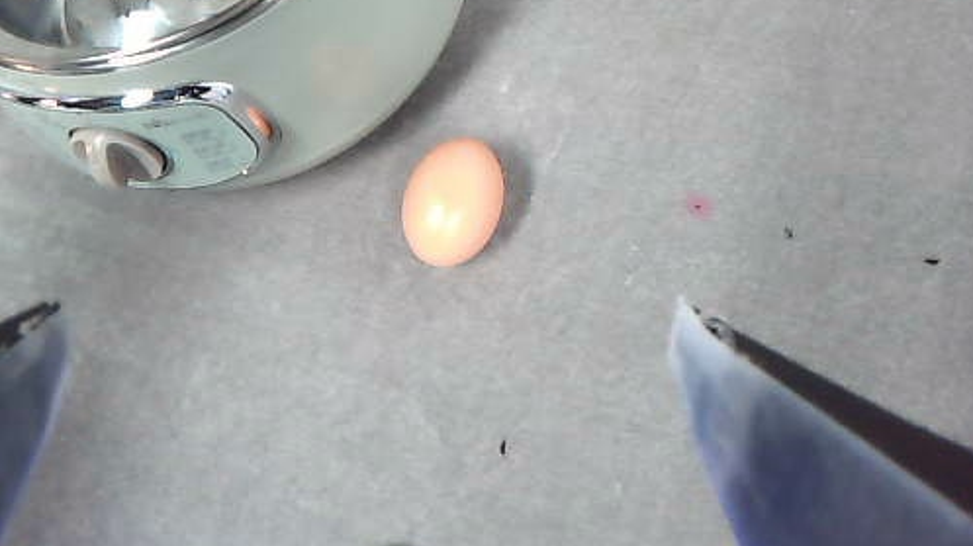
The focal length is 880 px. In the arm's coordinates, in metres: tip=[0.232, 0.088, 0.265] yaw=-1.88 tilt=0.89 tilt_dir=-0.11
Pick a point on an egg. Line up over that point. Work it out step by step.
Egg: pixel (453, 202)
Where the gripper would land: (532, 519)
Gap right in the picture: about -0.020 m
Gap up in the picture: about 0.119 m
Picture right, in the arm's axes = (cos(yaw), sin(yaw)) = (cos(-1.88), sin(-1.88)) = (-0.304, -0.953)
Picture up, in the arm's axes = (-sin(yaw), cos(yaw)) = (0.953, -0.304)
Move = gap right * picture right + gap up * picture up = -0.020 * (-0.304, -0.953) + 0.119 * (0.953, -0.304) = (0.119, -0.017) m
New position = tip + move = (0.232, 0.088) + (0.119, -0.017) = (0.351, 0.071) m
Distance to move = sqrt(0.119^2 + (-0.017)^2) = 0.120 m
Lined up before the move (within 0.02 m)? 0.120 >= 0.02, so no
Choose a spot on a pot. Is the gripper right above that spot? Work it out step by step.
Pot: pixel (318, 63)
Where the gripper would land: (532, 519)
Gap right in the picture: about -0.066 m
Gap up in the picture: about 0.161 m
Picture right, in the arm's axes = (cos(yaw), sin(yaw)) = (cos(-1.88), sin(-1.88)) = (-0.304, -0.953)
Picture up, in the arm's axes = (-sin(yaw), cos(yaw)) = (0.953, -0.304)
Move = gap right * picture right + gap up * picture up = -0.066 * (-0.304, -0.953) + 0.161 * (0.953, -0.304) = (0.173, 0.014) m
New position = tip + move = (0.232, 0.088) + (0.173, 0.014) = (0.405, 0.102) m
Distance to move = sqrt(0.173^2 + 0.014^2) = 0.174 m
Lined up (within 0.02 m)? 0.174 >= 0.02, so no
